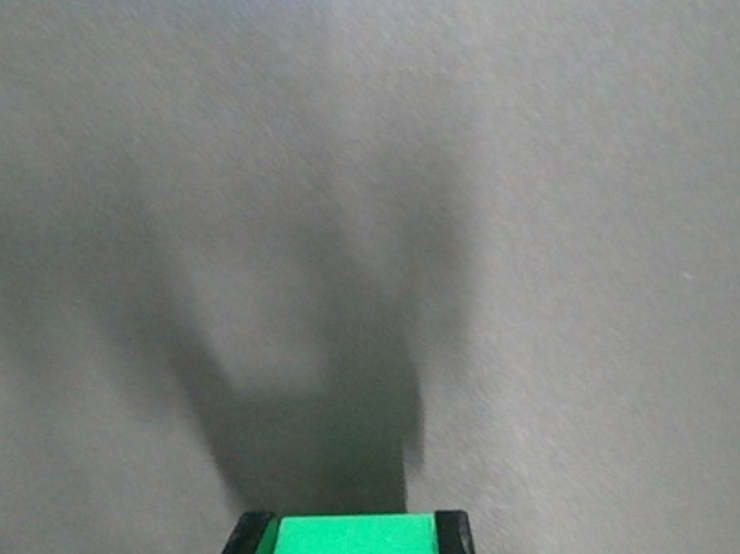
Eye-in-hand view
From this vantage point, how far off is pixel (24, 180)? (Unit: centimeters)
approx. 15.5 centimeters

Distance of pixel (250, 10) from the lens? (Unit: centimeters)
approx. 14.7 centimeters

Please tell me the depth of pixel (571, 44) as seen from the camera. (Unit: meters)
approx. 0.149 meters

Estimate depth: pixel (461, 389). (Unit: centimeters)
approx. 16.9 centimeters

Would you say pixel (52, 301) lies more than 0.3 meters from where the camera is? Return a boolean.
false

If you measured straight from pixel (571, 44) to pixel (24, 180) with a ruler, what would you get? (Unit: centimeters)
approx. 11.9 centimeters

